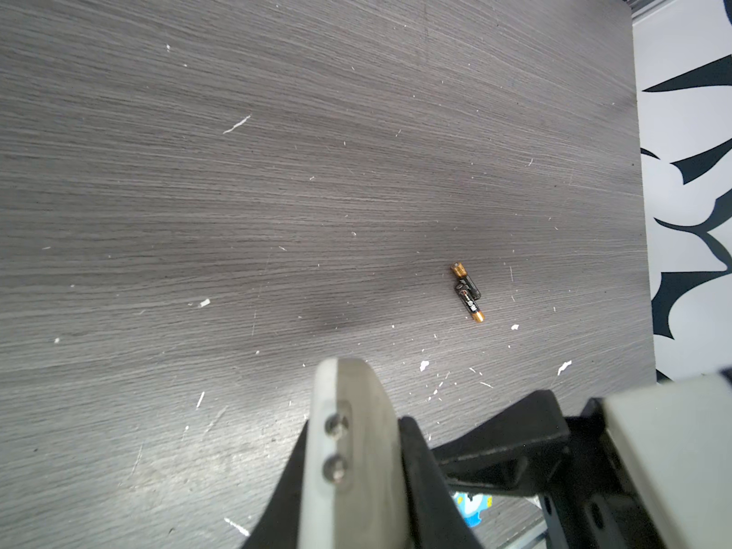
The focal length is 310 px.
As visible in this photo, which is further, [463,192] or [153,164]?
[463,192]

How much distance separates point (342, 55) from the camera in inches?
9.84

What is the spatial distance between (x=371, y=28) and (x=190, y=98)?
0.170 meters

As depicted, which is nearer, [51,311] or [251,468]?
[51,311]

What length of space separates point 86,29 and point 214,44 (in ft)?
0.225

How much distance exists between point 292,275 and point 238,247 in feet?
0.137

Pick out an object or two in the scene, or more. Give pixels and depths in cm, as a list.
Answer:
- batteries (466, 294): 30.7 cm

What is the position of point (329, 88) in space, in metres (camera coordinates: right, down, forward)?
(-0.030, -0.142, 0.243)

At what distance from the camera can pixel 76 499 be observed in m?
0.165

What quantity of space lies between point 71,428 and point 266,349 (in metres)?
0.107

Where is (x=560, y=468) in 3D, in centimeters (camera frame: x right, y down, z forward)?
(8.9, 8.3, 14.6)

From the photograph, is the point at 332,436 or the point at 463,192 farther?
the point at 463,192

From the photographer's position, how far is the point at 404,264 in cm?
28.0

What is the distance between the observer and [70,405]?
0.164 metres

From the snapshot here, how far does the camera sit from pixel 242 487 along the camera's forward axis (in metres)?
0.208

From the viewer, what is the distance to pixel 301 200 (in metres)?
0.230

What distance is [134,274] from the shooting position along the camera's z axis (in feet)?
0.583

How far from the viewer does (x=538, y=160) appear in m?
0.390
